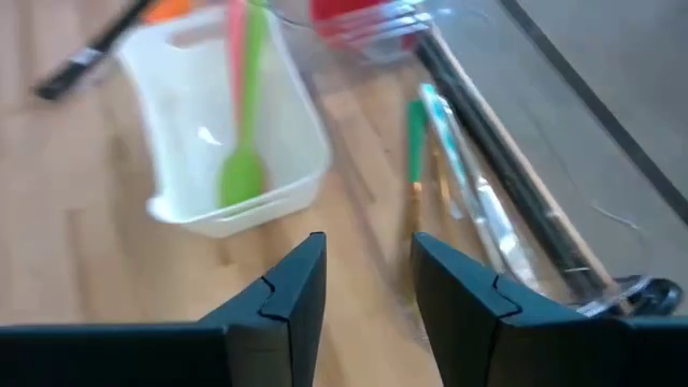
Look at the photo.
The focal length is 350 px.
**Question:** How much left-right adjustment before the fingers are lined up with the green spatula near <242, 177>? Reply in plain English.
**Answer:** Laterally, the green spatula near <242, 177> lies away from the gripper tips by 10.2 centimeters to the left.

**Question:** Along the gripper's forward direction, how far do the fingertips have left to the green spatula near <242, 177>? Reply in plain English.
**Answer:** In the gripper's forward direction, the gap from the tips to the green spatula near <242, 177> measures 20.5 centimeters.

